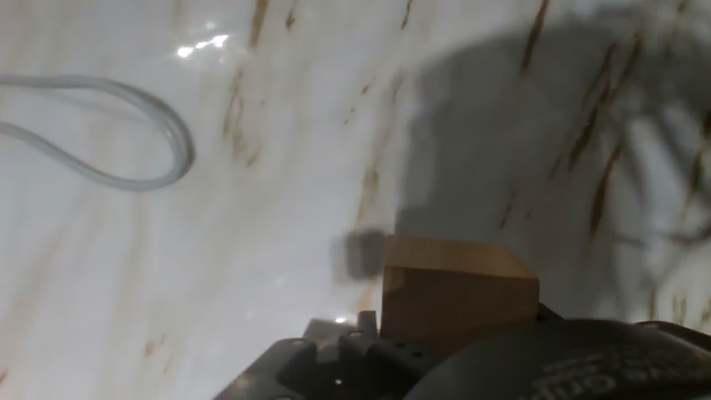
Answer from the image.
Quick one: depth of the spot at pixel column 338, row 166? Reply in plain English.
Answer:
The spot at pixel column 338, row 166 is at a depth of 356mm.
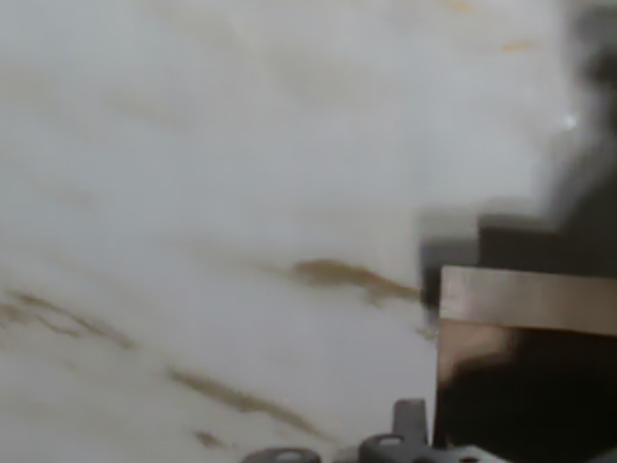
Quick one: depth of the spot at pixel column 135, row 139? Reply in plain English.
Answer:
The spot at pixel column 135, row 139 is at a depth of 352mm.
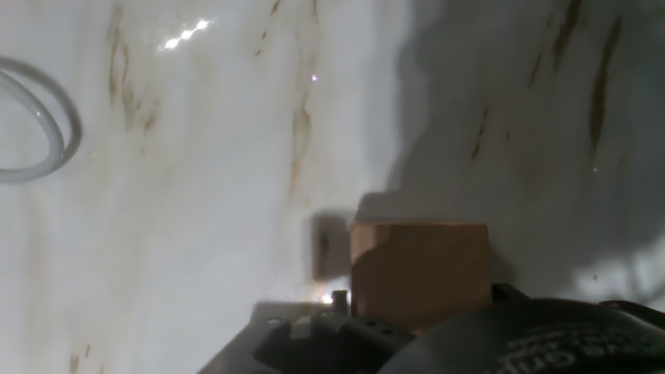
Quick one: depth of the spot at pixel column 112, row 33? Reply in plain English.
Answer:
The spot at pixel column 112, row 33 is at a depth of 269mm.
